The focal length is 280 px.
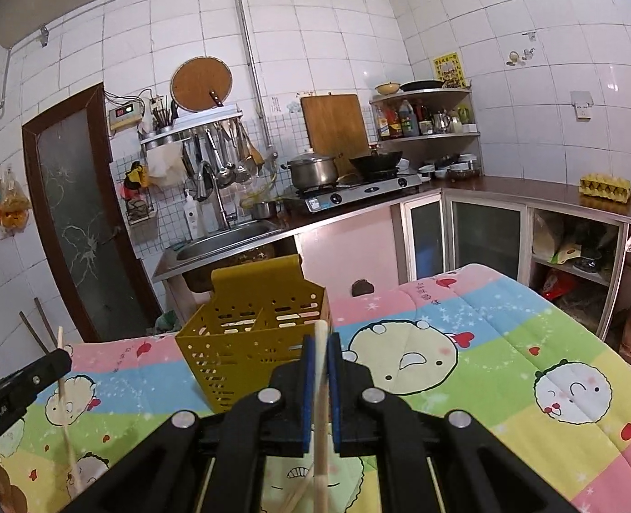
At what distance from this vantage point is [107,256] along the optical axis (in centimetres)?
135.0

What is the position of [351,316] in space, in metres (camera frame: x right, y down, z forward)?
(0.057, 0.094, 0.429)

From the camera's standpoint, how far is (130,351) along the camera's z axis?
454 millimetres

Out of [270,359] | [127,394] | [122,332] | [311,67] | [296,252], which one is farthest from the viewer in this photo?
[311,67]

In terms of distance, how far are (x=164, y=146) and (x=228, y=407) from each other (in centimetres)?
139.2

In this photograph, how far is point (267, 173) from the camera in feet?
5.245

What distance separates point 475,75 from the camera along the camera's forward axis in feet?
4.622

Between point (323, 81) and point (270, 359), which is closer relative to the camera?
point (270, 359)

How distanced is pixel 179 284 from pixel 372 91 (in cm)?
182.1

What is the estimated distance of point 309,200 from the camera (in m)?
1.259

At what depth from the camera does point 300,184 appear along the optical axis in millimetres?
1386

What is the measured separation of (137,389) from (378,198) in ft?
4.305

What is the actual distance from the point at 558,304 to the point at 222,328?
1.572 meters

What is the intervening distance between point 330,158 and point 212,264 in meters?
0.764

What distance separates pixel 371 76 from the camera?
176.8cm

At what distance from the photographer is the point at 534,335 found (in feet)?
0.872

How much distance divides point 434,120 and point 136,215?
1.917 metres

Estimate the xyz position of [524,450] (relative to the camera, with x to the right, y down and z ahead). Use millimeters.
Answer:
(185, 169, 148)

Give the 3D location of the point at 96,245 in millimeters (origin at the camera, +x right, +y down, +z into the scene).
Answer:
(-1321, -80, 1306)

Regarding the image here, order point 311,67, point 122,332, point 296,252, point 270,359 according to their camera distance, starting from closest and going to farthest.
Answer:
point 270,359 → point 296,252 → point 122,332 → point 311,67

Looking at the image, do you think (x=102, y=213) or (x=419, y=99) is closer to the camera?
(x=102, y=213)

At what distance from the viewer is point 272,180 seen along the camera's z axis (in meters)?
1.621

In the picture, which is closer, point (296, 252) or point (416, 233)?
point (296, 252)
